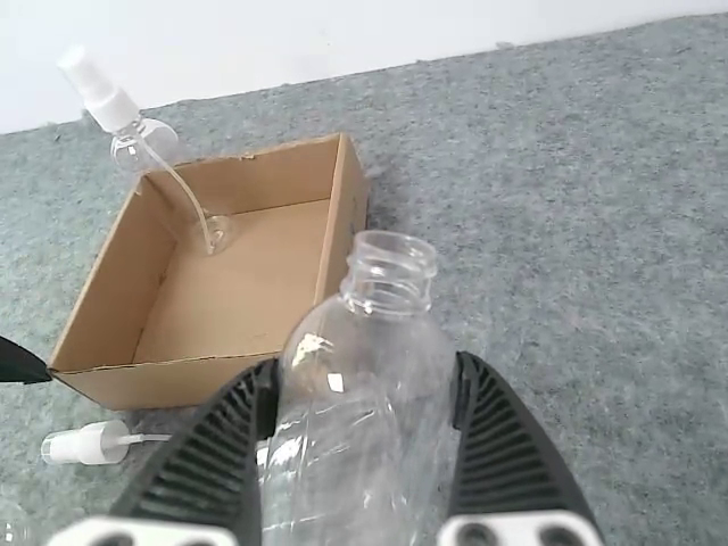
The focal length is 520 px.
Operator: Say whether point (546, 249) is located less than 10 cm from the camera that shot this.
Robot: No.
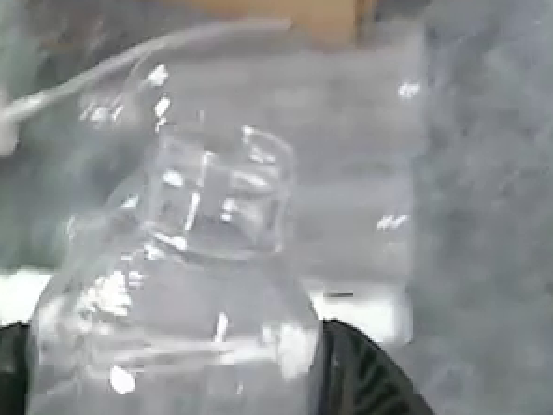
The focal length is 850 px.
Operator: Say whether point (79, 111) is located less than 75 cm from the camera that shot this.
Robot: Yes.
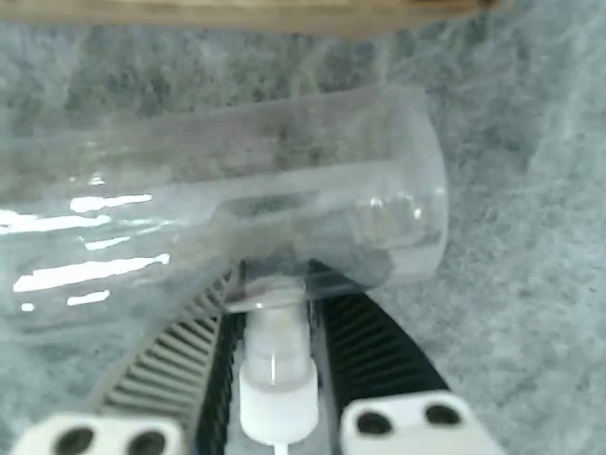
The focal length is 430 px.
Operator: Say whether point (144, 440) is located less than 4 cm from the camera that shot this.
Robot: No.
